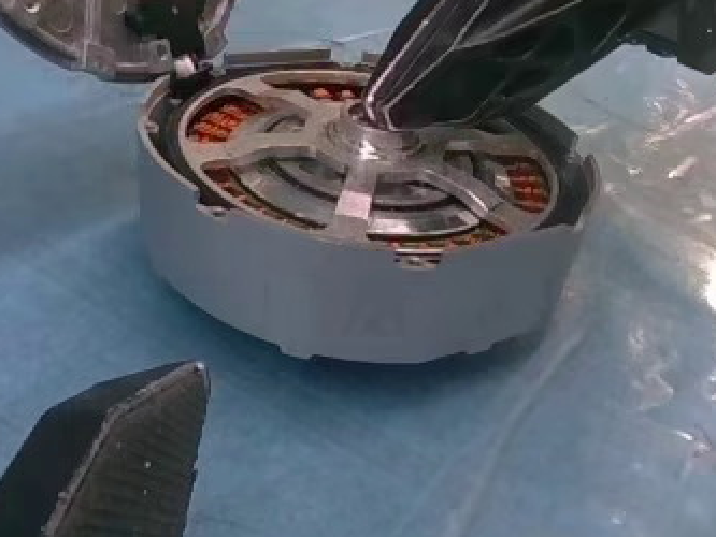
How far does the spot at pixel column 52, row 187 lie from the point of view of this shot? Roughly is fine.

Roughly 20 centimetres

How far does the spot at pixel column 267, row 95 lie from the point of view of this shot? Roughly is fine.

Roughly 18 centimetres

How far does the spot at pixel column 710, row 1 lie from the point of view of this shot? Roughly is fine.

Roughly 18 centimetres

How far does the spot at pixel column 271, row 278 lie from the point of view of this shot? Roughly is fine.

Roughly 14 centimetres

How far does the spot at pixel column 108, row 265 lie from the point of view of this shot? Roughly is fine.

Roughly 18 centimetres

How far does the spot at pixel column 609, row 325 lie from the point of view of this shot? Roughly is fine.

Roughly 19 centimetres

